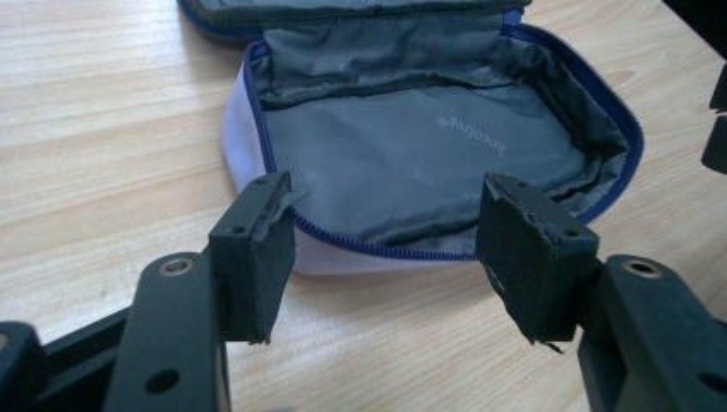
The scene depth at the point at (x=432, y=96) is twenty-three centimetres.
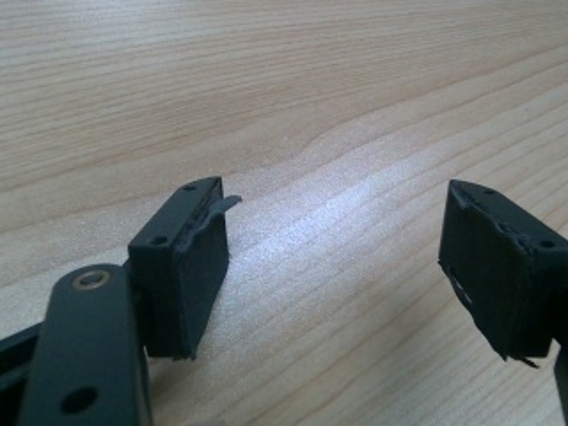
The scene depth at the point at (x=249, y=47) is fifteen centimetres.
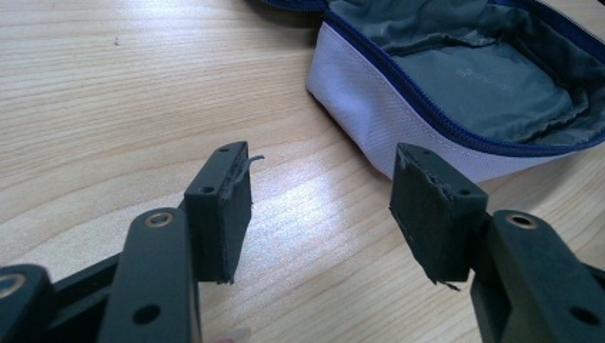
The scene depth at the point at (x=351, y=47) is fifteen centimetres.
